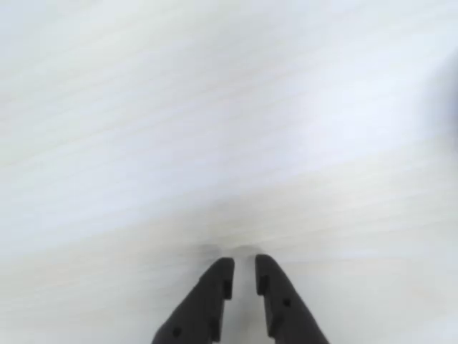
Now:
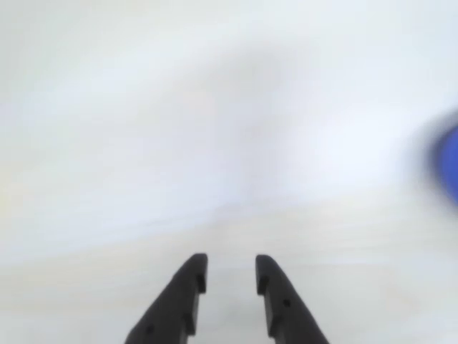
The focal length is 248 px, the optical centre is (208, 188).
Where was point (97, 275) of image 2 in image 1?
[43, 266]
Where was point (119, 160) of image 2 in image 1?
[50, 120]
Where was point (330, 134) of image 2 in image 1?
[320, 61]
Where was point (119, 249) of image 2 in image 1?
[64, 233]
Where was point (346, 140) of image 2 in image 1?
[340, 68]
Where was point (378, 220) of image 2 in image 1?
[383, 170]
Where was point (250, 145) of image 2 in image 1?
[216, 85]
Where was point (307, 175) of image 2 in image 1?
[291, 119]
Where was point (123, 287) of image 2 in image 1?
[75, 277]
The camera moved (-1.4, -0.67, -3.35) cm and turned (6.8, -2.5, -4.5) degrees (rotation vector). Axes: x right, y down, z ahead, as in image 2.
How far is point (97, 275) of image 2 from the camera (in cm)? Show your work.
Same point in image 1: (43, 266)
Lens distortion: small
Corrected for the turn = (43, 266) rotated by (-6.8, 2.5, 4.5) degrees = (45, 284)
Parallax in x = 45 − 97 = -52 px
Pixels from centre = 45 − 208 = -163 px
Depth = (focal length × move right − pixels from centre × move ahead) / parallax = (248 × (-1.4) − (-163) × (-3.35)) / (-52) = (-347.2 − 546.05) / (-52) = -893.25 / (-52) = 17.2 cm
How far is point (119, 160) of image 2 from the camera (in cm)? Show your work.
Same point in image 1: (50, 120)
Lens distortion: small
Corrected for the turn = (50, 120) rotated by (-6.8, 2.5, 4.5) degrees = (73, 141)
Parallax in x = 73 − 119 = -46 px
Pixels from centre = 73 − 208 = -135 px
Depth = (focal length × move right − pixels from centre × move ahead) / parallax = (248 × (-1.4) − (-135) × (-3.35)) / (-46) = (-347.2 − 452.25) / (-46) = -799.45 / (-46) = 17.4 cm
